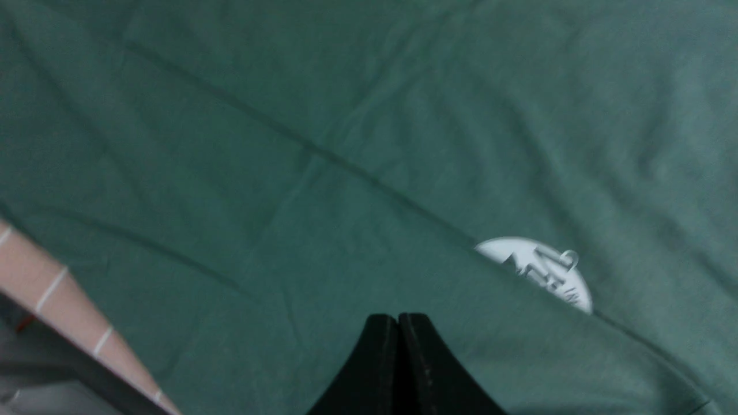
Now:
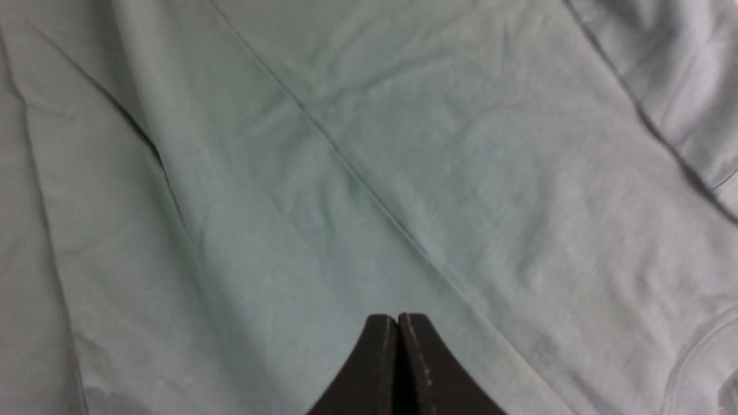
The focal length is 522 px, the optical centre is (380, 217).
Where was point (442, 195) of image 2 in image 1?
[564, 91]
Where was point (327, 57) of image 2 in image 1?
out of view
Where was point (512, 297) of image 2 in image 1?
[635, 187]
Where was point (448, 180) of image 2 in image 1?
[569, 77]
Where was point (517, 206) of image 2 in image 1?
[642, 99]
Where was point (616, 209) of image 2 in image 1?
out of view
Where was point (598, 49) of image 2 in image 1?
out of view
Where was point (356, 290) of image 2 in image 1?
[480, 182]
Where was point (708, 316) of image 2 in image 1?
out of view
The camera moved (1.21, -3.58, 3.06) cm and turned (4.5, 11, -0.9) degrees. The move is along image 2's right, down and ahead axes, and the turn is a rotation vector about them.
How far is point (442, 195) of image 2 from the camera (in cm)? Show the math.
Same point in image 1: (564, 91)
Lens distortion: small
With the camera's turn undone = (564, 91) rotated by (-4.5, -11, 0.9) degrees = (457, 141)
Disparity in y = 141 - 195 = -54 px
Pixels from centre = 141 - 217 = -76 px
Depth = (focal length * move down - pixels from centre * move ahead) / disparity = (522 * (-3.58) - (-76) * 3.06) / (-54) = (-1868.76 - (-232.56)) / (-54) = -1636.2 / (-54) = 30.3 cm
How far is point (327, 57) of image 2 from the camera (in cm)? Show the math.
Same point in image 1: out of view, so can't triangulate
Estimated depth ~ 31.8 cm
